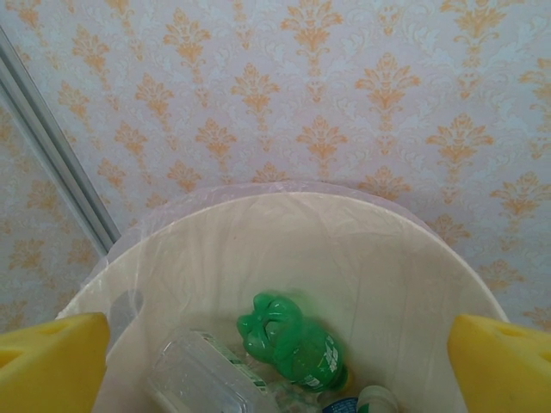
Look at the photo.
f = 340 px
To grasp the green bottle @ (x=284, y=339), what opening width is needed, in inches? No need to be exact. 2 in
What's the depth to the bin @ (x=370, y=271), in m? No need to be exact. 0.29 m
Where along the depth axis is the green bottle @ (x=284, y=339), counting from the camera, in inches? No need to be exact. 12 in
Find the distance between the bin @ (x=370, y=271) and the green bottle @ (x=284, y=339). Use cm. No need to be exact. 10 cm
